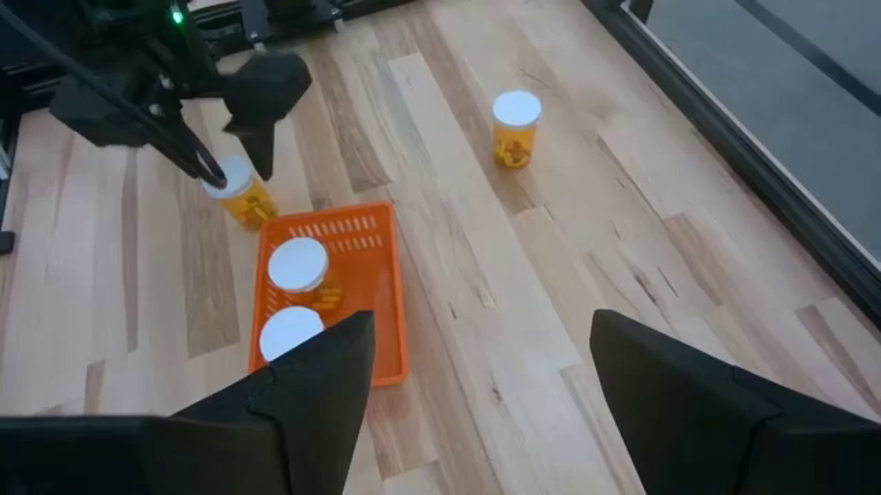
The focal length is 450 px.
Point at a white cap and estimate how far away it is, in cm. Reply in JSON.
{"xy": [295, 325], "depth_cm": 31.6}
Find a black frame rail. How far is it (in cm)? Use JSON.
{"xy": [840, 256], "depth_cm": 36.7}
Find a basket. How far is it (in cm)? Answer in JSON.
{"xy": [353, 228], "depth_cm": 39.1}
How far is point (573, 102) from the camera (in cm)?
49.5
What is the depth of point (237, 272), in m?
0.419
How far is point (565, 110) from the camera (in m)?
0.490
